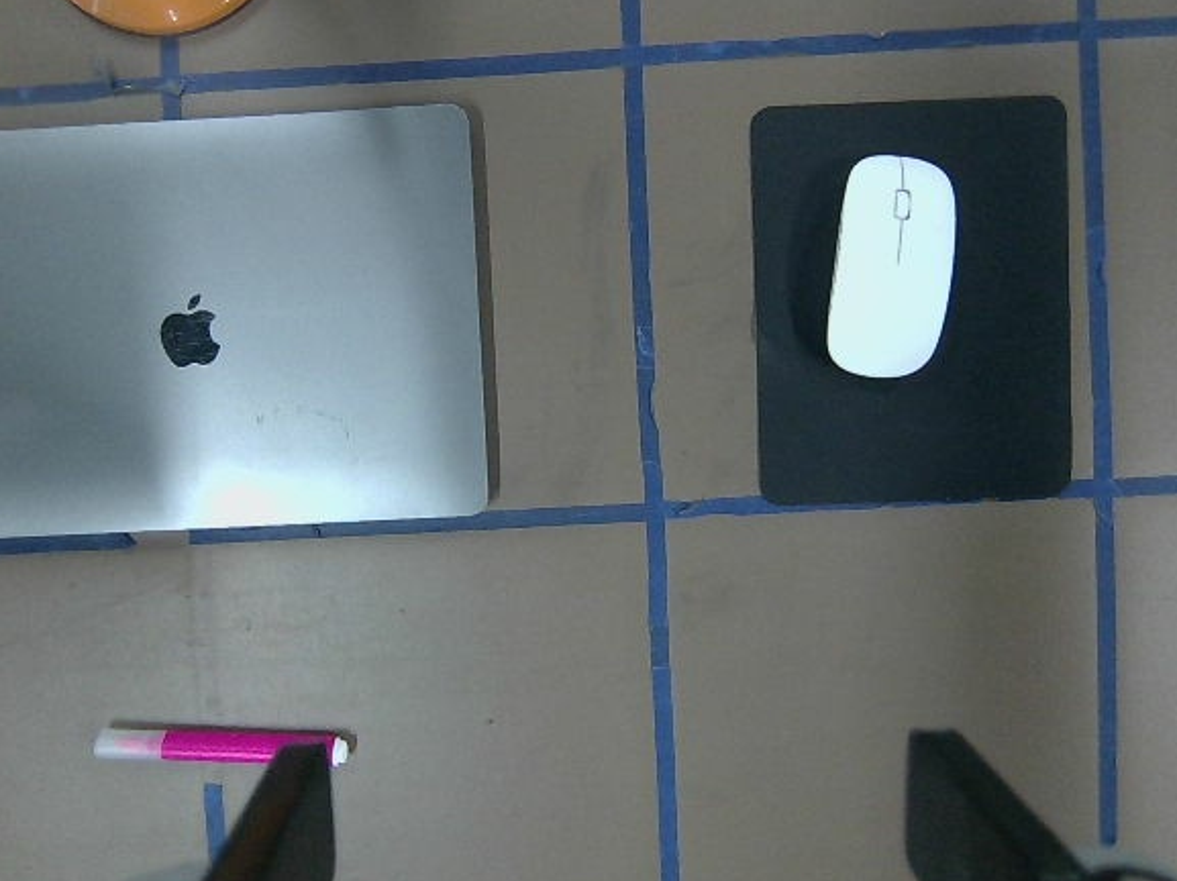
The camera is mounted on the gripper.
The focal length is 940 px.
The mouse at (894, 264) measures 59 mm across.
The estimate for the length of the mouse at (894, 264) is 112 mm.
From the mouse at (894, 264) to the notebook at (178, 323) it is 367 mm.
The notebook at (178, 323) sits 493 mm from the camera.
